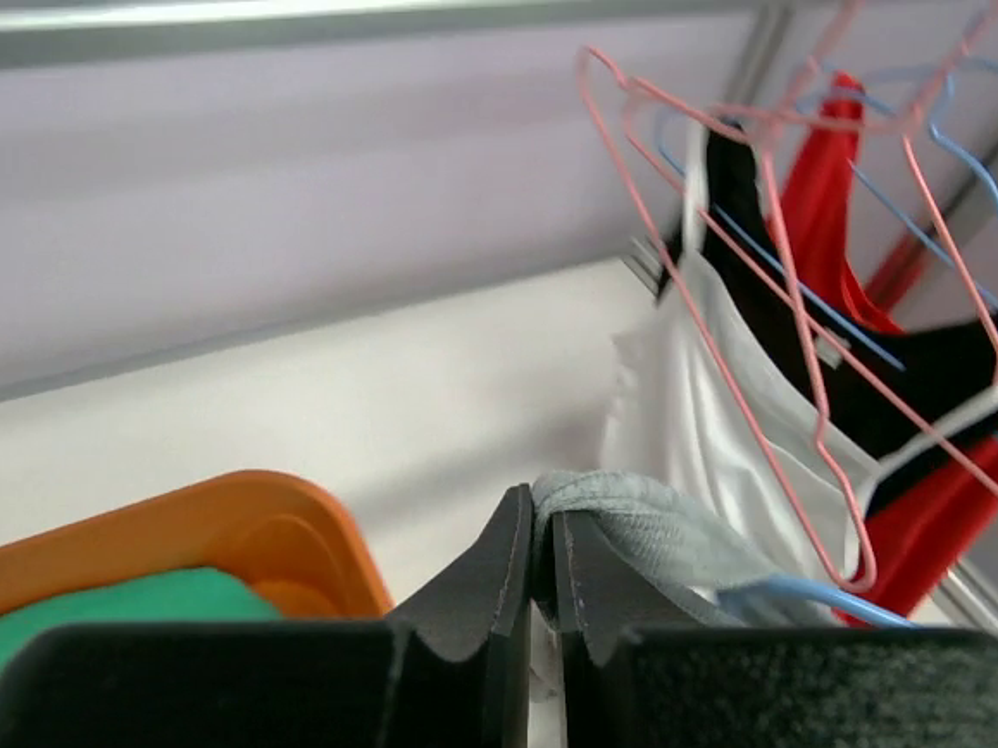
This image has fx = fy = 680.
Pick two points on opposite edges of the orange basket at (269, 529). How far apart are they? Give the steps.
Physical size ≈ 19.6 cm
Opposite edges: (18, 541), (364, 545)
Size in the image = √((364 − 18)² + (545 − 541)²) = 346 px
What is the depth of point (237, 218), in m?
0.61
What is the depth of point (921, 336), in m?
0.39
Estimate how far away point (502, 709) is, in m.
0.06
